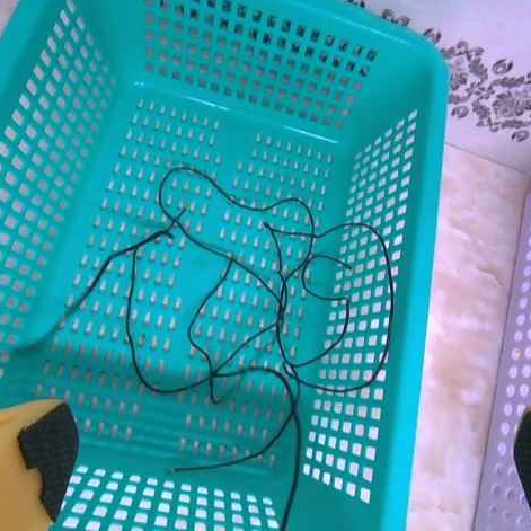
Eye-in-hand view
(1) In the image from the wrist camera, what shift lines the gripper up on the teal perforated plastic basket at [29, 182]?
Solution: 16.0 cm to the left and 0.0 cm up
(2) Along the approach direction, how far is the teal perforated plastic basket at [29, 182] past the fingertips?
Solution: 18.9 cm
